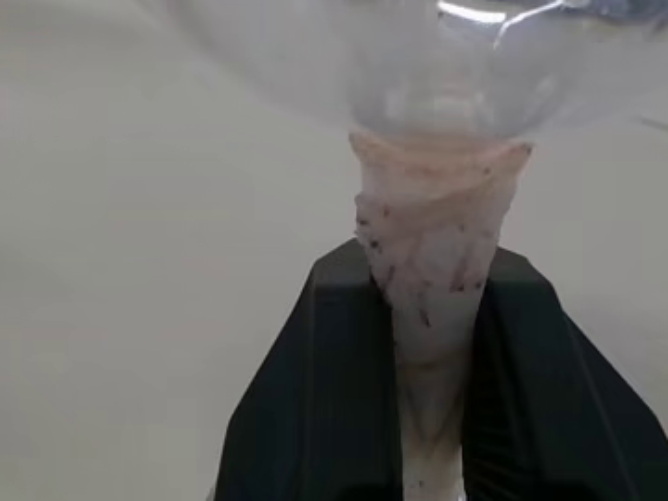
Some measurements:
[request] distance from camera to pixel <527, 418>? In cm, please.
[reply] I'd estimate 6.4 cm.
[request] distance from camera to pixel <464, 253>? In cm, please.
[reply] I'd estimate 7.0 cm.
[request] distance from camera to pixel <650, 470>? In cm, please.
[reply] I'd estimate 6.3 cm.
[request] distance from camera to pixel <442, 240>? In cm, please.
[reply] I'd estimate 6.8 cm.
[request] distance from camera to pixel <555, 370>? In cm, please.
[reply] I'd estimate 6.8 cm.
[request] distance from camera to pixel <344, 292>? In cm, please.
[reply] I'd estimate 7.5 cm.
